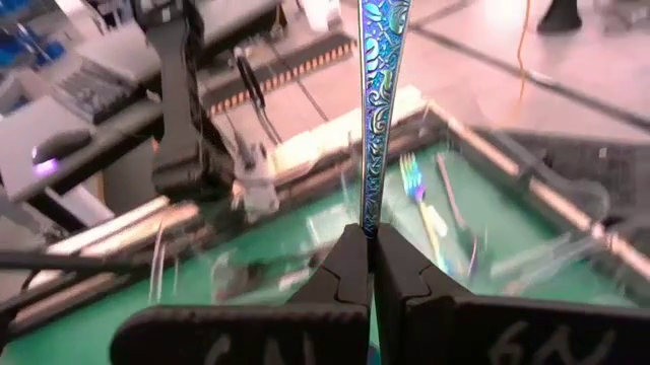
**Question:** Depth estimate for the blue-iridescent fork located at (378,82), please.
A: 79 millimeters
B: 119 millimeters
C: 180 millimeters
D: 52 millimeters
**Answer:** A

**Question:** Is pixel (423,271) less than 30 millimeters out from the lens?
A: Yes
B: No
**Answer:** B

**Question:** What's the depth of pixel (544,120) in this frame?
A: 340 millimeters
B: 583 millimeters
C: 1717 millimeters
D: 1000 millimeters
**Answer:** C

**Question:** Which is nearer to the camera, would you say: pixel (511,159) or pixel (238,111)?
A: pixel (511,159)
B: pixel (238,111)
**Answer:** A

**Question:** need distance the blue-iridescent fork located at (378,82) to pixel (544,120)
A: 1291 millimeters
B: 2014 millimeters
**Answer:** B

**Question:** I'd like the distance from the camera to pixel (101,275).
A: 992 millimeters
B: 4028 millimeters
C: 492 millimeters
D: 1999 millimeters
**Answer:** C

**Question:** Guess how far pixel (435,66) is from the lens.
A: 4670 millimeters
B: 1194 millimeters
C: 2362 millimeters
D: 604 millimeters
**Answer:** C

